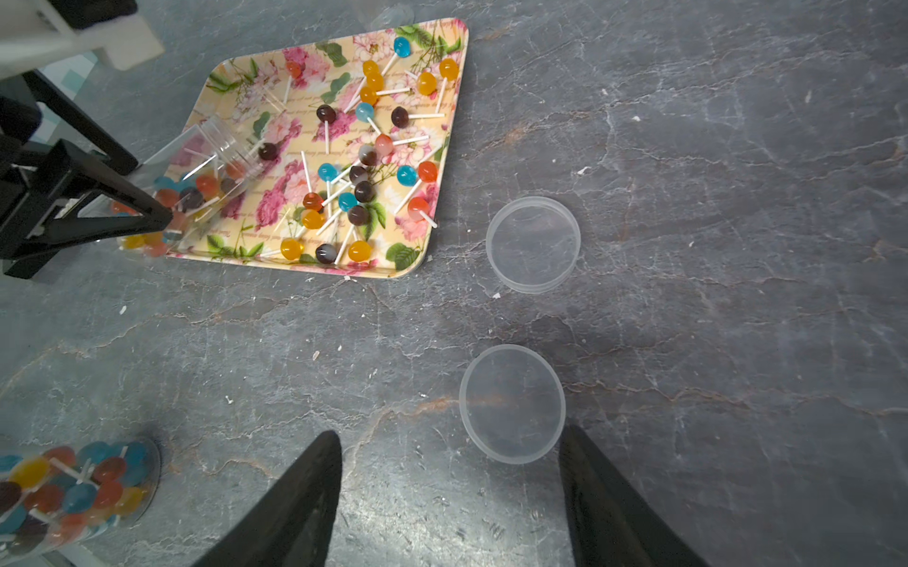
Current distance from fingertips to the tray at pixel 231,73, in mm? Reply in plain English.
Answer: From the fingertips, the distance to the tray at pixel 231,73 comes to 437mm.
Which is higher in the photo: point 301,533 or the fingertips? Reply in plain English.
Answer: In the photo, the fingertips appear higher than point 301,533.
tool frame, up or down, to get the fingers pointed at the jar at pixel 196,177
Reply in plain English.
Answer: In the gripper's own frame, pointing straight at the jar at pixel 196,177 requires the gripper to move up.
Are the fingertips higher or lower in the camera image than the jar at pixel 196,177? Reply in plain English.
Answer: In the camera image, the fingertips appear lower than the jar at pixel 196,177.
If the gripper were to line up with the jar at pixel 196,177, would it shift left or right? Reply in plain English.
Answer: To line up with the jar at pixel 196,177, the gripper must shift left.
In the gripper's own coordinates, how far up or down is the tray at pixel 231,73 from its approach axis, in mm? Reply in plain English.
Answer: The up/down move of the end effector in its own frame that lines it up with the tray at pixel 231,73 is 118mm up.
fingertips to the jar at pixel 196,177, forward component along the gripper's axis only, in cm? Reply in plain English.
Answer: The approach-axis offset between the TCP and the jar at pixel 196,177 is 21.2cm.
